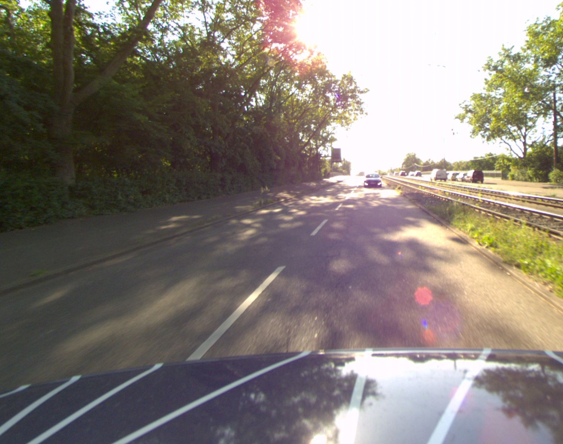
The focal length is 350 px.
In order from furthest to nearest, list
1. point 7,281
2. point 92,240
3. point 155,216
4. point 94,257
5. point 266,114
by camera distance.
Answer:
1. point 266,114
2. point 155,216
3. point 92,240
4. point 94,257
5. point 7,281

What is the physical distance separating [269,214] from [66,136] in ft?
23.8

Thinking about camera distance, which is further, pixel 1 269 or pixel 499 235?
pixel 1 269

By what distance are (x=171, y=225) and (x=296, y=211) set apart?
5.35 metres

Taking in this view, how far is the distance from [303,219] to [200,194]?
378 inches

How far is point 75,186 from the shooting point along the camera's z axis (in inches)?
540

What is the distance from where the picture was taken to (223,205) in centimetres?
1872

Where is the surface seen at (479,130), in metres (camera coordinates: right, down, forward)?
(24.01, -10.91, 37.51)

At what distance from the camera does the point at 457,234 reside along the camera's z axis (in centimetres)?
792

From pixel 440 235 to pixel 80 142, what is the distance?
11756 mm

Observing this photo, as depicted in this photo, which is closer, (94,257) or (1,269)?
(1,269)

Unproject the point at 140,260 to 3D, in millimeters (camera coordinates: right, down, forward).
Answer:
(-2785, 742, 8534)

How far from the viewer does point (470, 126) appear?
46.6 metres

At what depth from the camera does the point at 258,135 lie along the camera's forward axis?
29619 mm

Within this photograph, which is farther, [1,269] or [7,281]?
[1,269]

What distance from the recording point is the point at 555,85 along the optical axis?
2627 cm

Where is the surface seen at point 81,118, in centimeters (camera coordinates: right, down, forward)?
(-662, -368, 1387)

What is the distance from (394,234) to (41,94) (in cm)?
1344

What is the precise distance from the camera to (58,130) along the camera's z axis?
42.6ft

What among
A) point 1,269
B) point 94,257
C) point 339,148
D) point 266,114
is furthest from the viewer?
point 339,148

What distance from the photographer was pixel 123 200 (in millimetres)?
15296

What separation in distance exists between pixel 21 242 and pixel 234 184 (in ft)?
52.7

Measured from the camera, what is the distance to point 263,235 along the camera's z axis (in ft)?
34.4
